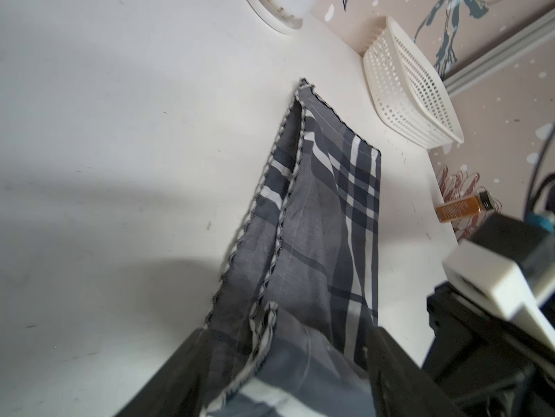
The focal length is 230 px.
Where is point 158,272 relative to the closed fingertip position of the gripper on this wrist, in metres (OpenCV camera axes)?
(-0.091, -0.006, 0.077)

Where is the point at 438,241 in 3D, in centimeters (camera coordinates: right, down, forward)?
(37.3, 7.0, 51.5)

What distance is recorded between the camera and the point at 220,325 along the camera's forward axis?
0.184m

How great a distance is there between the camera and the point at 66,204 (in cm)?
15.5

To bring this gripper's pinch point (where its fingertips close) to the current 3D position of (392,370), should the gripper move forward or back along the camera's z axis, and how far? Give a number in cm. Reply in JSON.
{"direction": "back", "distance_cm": 2.4}

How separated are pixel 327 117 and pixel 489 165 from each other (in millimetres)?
547

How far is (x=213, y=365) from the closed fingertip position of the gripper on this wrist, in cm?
10.6

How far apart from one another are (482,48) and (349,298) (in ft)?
2.587

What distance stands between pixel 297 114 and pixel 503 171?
616mm

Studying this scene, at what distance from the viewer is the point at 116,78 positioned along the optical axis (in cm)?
19.6

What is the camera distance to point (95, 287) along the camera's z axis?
0.151 meters

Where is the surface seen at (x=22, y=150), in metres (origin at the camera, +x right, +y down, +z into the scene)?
(-0.154, -0.033, 0.150)

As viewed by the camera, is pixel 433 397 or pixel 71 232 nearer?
pixel 433 397

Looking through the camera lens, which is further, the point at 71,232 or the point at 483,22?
the point at 483,22

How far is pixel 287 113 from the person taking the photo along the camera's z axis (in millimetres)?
315

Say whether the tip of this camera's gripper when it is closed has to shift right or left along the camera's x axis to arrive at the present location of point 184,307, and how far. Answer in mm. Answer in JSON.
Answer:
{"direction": "left", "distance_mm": 73}

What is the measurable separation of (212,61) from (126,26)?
79mm

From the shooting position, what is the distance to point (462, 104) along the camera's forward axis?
2.131 ft

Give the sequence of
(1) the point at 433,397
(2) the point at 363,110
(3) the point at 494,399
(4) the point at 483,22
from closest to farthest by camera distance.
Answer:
(1) the point at 433,397 < (3) the point at 494,399 < (2) the point at 363,110 < (4) the point at 483,22

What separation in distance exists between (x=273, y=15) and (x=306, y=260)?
12.96 inches

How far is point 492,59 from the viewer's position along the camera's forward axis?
0.588 m

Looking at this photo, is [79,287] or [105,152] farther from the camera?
[105,152]

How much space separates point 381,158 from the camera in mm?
458

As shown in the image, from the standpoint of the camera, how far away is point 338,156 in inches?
13.81

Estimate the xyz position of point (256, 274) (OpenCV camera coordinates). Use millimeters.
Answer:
(-18, 55, 212)

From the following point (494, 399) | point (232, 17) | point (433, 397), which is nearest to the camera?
point (433, 397)

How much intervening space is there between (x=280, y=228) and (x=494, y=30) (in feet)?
2.602
